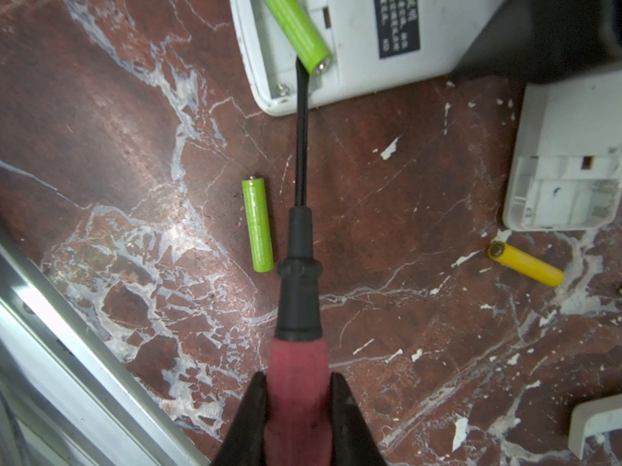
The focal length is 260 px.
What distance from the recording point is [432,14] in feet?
0.351

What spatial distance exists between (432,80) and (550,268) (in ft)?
0.389

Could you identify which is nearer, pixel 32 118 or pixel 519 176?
pixel 32 118

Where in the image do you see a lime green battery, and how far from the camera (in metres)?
[296,33], 0.100 metres

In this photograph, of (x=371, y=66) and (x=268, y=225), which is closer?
(x=371, y=66)

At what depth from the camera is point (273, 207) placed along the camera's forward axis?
13.3cm

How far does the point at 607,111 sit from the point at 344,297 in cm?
14.4

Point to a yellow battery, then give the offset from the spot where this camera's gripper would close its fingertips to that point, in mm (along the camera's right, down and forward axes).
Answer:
(523, 264), offset (123, -35, 59)

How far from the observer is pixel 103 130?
0.372 ft

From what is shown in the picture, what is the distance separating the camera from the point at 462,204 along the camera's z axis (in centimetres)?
14.8

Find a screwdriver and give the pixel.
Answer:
[299,249]

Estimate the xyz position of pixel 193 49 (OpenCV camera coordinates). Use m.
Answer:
(-0.051, -0.074, 0.111)

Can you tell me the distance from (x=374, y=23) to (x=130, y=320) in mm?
174

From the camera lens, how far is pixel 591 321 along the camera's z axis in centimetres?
18.2

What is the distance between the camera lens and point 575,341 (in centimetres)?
18.4

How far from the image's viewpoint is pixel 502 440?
0.648 feet

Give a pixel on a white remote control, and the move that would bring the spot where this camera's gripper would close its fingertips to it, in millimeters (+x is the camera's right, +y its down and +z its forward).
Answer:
[359,59], offset (26, -116, 13)

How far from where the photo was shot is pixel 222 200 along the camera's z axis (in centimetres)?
12.8

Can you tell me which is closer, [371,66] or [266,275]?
[371,66]

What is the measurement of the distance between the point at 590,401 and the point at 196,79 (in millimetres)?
317

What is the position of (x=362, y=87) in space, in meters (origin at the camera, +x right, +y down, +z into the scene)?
(0.021, -0.056, 0.111)
